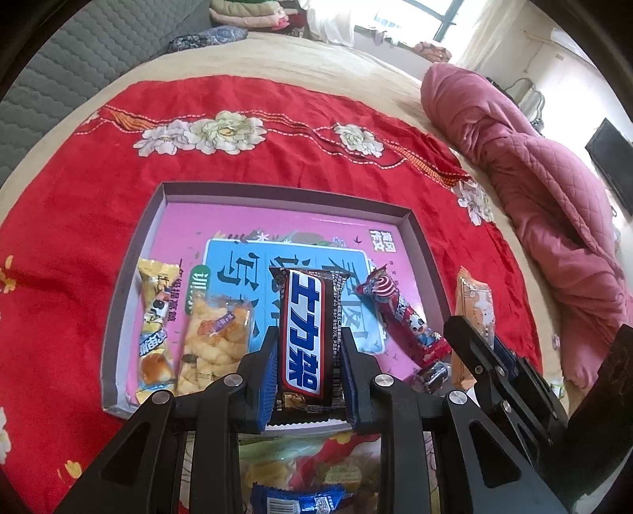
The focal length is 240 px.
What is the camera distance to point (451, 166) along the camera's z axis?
389mm

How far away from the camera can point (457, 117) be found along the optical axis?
18.89 inches

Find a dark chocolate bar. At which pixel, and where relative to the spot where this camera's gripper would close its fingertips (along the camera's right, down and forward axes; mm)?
(307, 332), offset (-2, -8, -26)

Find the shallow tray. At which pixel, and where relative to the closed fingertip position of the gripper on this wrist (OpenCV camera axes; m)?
(131, 277), offset (-0.155, -0.029, 0.038)

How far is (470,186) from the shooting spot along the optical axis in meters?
0.389

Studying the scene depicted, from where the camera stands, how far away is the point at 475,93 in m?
0.413

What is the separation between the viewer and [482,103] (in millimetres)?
413

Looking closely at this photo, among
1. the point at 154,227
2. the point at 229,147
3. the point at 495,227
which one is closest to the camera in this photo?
the point at 154,227

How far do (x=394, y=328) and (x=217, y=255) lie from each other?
18.5cm

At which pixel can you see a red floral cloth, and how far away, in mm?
[277,166], 295 mm

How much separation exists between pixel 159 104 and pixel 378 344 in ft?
1.727

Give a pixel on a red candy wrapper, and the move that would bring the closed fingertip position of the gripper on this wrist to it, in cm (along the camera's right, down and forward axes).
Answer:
(400, 312), offset (8.1, 0.4, 8.0)

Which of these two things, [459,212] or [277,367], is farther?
[459,212]

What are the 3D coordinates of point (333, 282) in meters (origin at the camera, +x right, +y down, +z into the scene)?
(0.010, 0.005, 0.113)

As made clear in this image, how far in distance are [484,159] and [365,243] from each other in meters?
0.589

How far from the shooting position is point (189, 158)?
0.271 meters

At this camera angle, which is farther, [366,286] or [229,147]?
[229,147]

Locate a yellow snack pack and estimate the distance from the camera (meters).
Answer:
(156, 328), 0.146 meters

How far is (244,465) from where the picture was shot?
12.7 centimetres

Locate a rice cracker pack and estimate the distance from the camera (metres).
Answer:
[216,344], 0.152 metres

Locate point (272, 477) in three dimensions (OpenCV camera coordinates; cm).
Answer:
(-2.8, 14.7, 12.5)

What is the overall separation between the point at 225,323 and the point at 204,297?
1.04 inches

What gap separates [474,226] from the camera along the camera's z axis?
14.77 inches
